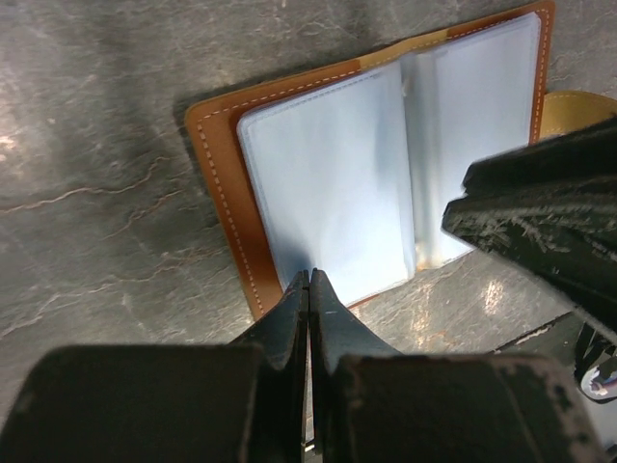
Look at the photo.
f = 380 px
the depth at pixel (319, 306)?
=> 105 mm
From this vantage point, how far off is pixel (194, 110)?
=> 110 mm
Range to pixel (207, 166)?
=> 118 mm
Of pixel (288, 112) and pixel (358, 217), which is a longer way from the camera?
=> pixel (358, 217)
Report the depth value at pixel (410, 64).
=> 135 mm
camera to pixel (244, 245) distance pls
=> 135 mm
